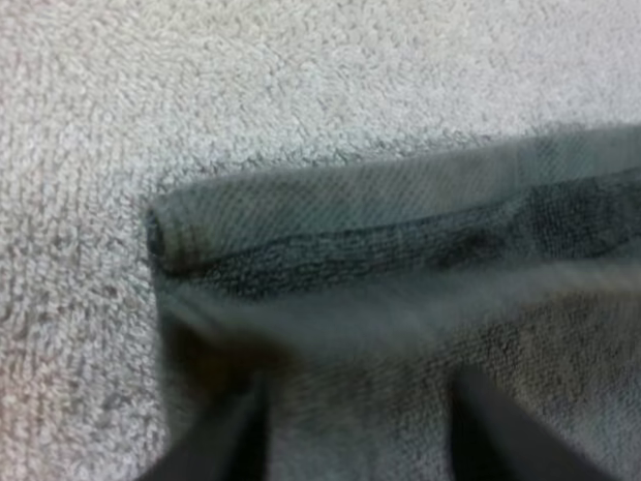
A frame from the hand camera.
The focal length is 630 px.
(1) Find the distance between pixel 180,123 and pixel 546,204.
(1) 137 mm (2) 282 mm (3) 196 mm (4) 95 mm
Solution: (4)
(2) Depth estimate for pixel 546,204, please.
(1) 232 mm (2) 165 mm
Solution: (2)
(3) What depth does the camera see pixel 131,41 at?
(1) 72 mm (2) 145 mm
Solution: (2)
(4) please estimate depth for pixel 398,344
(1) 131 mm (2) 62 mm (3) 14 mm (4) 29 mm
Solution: (1)
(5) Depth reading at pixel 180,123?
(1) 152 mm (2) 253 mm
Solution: (1)
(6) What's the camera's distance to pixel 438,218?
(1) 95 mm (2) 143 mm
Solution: (2)
